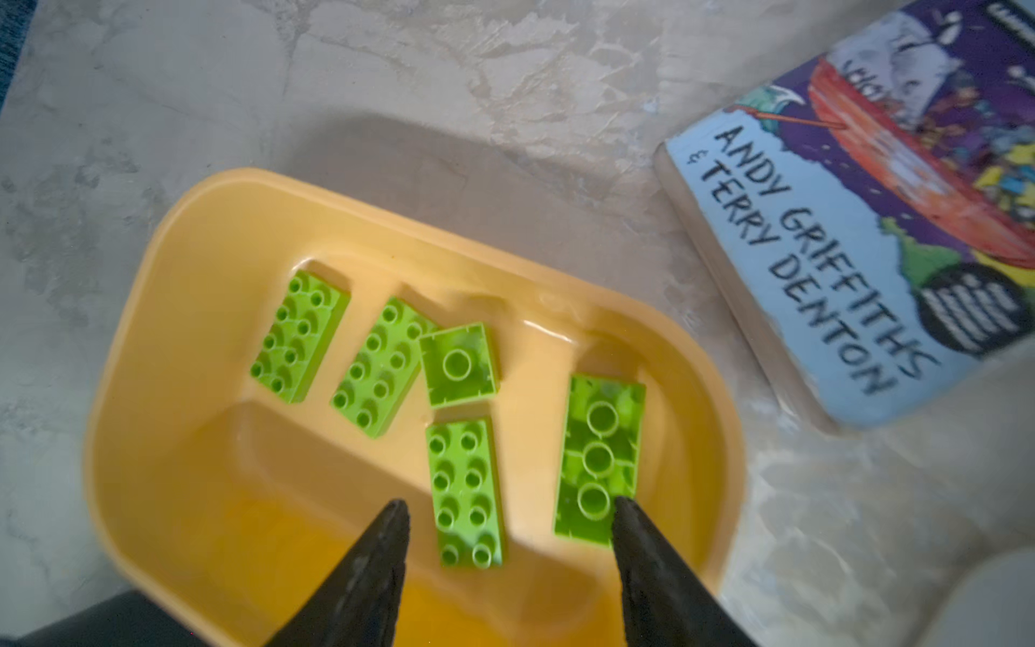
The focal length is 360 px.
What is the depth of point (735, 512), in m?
0.106
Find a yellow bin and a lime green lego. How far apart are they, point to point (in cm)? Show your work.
Yellow bin: pixel (239, 486), depth ≈ 20.1 cm
Lime green lego: pixel (310, 311), depth ≈ 20.3 cm
Gap across the image ≈ 9.8 cm
Depth gap = 20.3 - 20.1 = 0.2 cm
Distance = √(gap across the image² + depth gap²) = √(9.8² + 0.2²) = 9.8 cm
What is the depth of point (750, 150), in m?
0.152
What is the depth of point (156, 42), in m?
0.261
